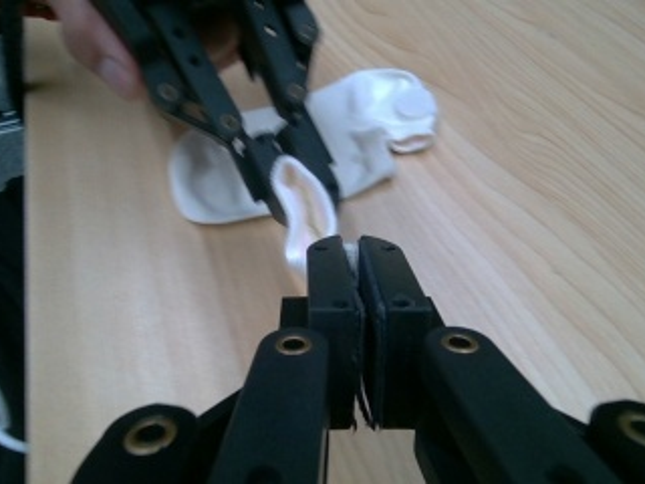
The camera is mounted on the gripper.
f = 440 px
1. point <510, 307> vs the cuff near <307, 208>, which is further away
Point <510, 307>, by depth.
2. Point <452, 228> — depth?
Looks like 0.221 m.
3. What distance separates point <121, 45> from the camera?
It's about 0.167 m away.
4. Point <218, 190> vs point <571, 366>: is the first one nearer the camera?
No
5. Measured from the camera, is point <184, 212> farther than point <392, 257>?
Yes
